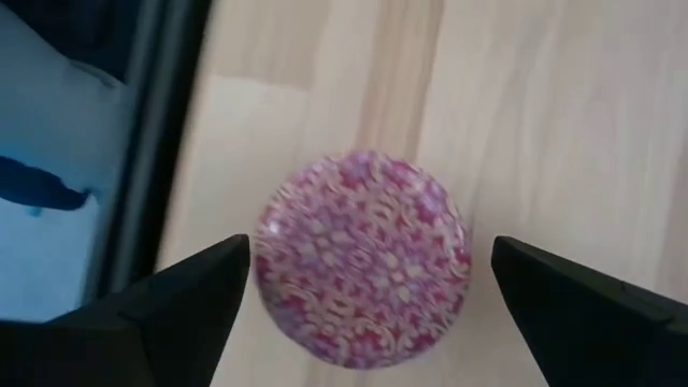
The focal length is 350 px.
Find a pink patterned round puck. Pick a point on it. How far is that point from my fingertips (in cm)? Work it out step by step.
Where the fingertips would meet: at (376, 250), depth ≈ 10.9 cm
Pink patterned round puck: at (361, 252), depth ≈ 8.7 cm
Forward = object depth - fingertip depth = 8.7 - 10.9 = -2.2 cm
Right of the fingertips ≈ -0.6 cm
Down from the fingertips ≈ -0.3 cm
Straight-line distance = sqrt(forward^2 + right^2 + down^2) = sqrt((-2.2)^2 + (-0.6)^2 + (-0.3)^2) = 2.3 cm
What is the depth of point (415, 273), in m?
0.086
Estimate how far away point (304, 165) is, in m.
0.134
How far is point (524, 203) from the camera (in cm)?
12.5
